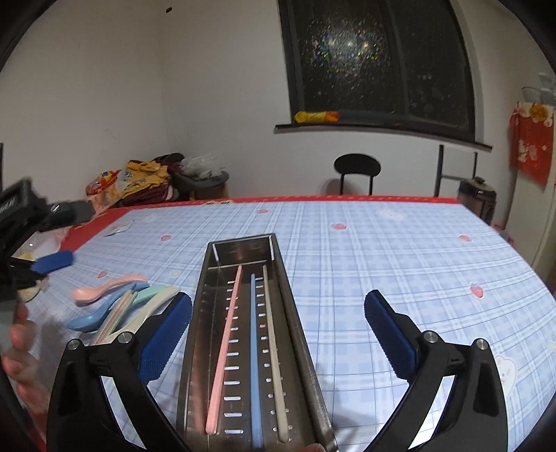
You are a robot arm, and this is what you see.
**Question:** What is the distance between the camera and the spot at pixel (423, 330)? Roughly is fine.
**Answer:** 7 in.

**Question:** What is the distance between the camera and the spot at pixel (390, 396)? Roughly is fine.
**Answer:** 5 in.

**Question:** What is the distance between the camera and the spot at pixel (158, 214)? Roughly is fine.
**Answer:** 22 in.

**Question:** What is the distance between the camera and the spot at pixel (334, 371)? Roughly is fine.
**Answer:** 6 in.

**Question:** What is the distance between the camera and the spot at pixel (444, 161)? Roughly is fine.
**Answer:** 41 in.

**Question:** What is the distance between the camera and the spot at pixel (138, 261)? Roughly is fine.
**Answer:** 13 in.

